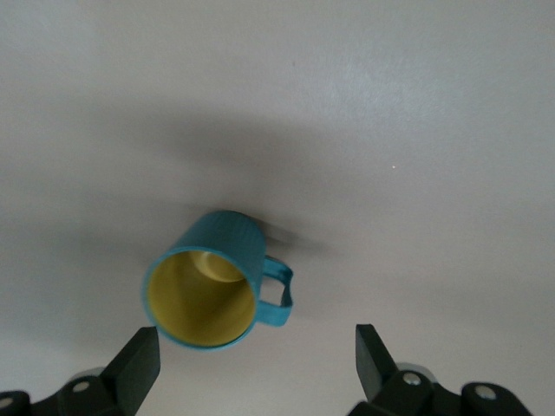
What lateral offset do the fingertips have to make up to be aligned with the cup near (203,302)?
a: 2 inches to the left b: 2 inches to the right
Answer: a: 2 inches to the left
How far does the arm still need to advance before the fingertips are even with the cup near (203,302)?
a: 3 inches b: 20 inches c: 5 inches d: 10 inches
Answer: c: 5 inches
